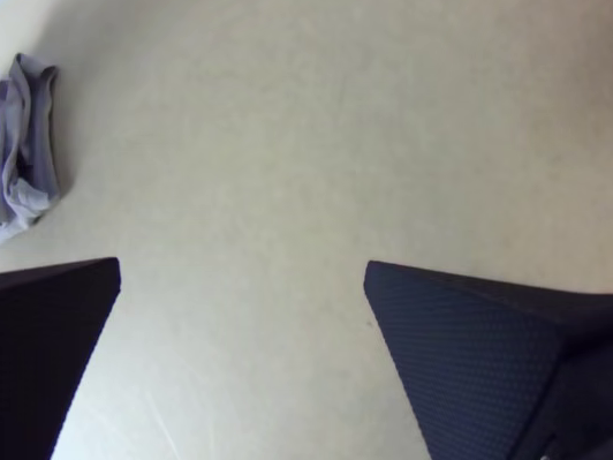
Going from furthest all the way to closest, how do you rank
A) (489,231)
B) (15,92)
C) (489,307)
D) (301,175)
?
1. (15,92)
2. (301,175)
3. (489,231)
4. (489,307)

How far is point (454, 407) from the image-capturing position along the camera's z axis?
0.073 m

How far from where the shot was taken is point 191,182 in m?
0.247

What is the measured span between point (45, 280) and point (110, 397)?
0.258m

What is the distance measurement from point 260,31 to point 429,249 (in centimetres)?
17.0

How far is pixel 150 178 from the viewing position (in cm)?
25.9

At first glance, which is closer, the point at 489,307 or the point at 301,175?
the point at 489,307

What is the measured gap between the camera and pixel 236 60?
0.783 feet

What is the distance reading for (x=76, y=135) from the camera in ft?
0.950

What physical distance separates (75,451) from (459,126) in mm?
402

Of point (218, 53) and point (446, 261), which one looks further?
point (218, 53)

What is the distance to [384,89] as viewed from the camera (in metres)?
0.208

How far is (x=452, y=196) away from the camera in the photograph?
0.643 feet

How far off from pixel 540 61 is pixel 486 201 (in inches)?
3.33

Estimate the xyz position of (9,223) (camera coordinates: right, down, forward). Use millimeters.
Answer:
(-277, 4, 299)

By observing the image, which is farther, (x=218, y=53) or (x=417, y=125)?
(x=218, y=53)

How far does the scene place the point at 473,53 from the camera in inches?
7.50

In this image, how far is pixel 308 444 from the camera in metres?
0.216

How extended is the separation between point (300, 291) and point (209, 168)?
0.096m

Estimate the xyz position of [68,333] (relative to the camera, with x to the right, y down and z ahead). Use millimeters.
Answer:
(-51, 25, 75)

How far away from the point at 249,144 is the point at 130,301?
0.464 feet

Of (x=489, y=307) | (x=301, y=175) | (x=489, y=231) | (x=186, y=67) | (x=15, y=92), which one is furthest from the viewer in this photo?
(x=15, y=92)

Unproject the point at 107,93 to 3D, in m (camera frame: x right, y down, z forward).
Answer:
(-0.160, -0.108, 0.279)
